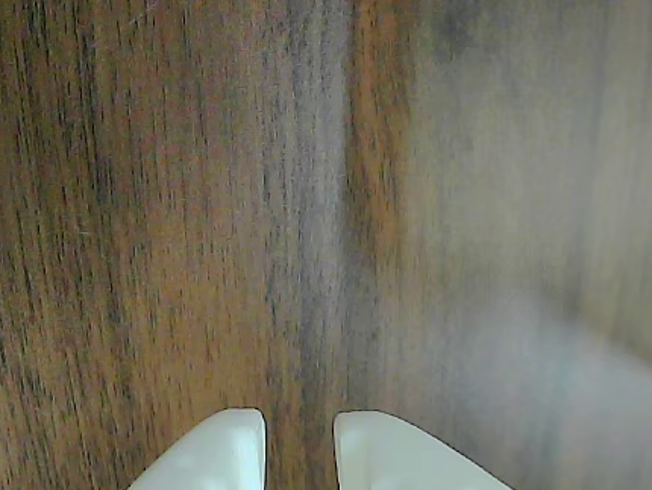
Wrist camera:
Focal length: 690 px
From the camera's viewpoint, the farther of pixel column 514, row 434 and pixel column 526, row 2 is pixel column 514, row 434.
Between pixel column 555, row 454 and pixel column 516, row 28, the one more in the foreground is pixel column 516, row 28.
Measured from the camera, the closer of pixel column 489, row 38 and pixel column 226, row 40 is pixel column 226, row 40.
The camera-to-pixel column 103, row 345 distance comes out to 112mm.
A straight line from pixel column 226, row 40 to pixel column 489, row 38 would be 57mm long.
